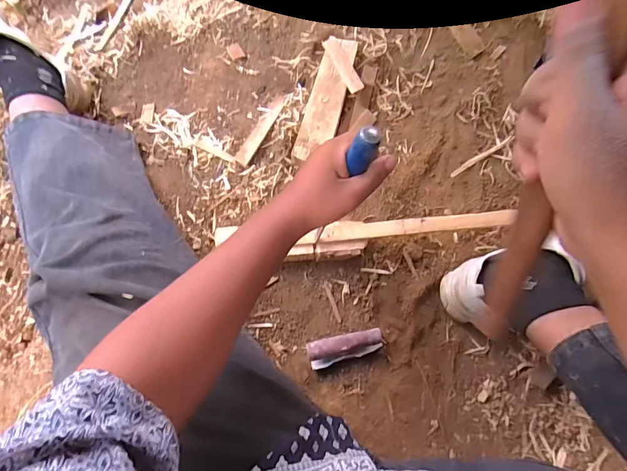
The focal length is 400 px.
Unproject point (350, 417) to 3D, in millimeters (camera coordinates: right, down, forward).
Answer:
(50, 245, 536)

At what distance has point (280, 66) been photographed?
72.0 cm

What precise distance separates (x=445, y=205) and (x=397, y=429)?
33.8 cm

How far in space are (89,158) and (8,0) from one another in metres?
0.887

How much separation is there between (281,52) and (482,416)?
67.5 cm

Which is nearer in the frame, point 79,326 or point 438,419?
point 79,326

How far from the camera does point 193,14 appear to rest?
32.28 inches

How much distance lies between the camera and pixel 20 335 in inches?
20.99

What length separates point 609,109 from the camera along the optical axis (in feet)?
0.599

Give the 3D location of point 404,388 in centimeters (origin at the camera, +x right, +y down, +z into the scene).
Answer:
(12.6, 21.2, 55.0)

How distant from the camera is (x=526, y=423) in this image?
0.544 meters

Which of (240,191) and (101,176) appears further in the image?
(240,191)

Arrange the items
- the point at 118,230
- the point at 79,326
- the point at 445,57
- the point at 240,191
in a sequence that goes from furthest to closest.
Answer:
the point at 445,57
the point at 240,191
the point at 118,230
the point at 79,326

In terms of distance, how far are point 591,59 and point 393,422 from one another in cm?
48.3

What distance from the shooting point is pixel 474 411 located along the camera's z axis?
54.7 centimetres

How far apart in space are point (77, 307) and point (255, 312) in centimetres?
22.7

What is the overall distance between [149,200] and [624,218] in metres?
0.508

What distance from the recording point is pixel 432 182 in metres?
0.646

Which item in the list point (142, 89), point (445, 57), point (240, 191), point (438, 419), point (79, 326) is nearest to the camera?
point (79, 326)

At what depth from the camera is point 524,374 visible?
560 millimetres

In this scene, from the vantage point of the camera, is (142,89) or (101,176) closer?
(101,176)

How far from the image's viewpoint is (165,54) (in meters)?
0.814

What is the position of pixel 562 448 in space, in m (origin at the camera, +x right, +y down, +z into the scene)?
(0.333, 0.284, 0.532)
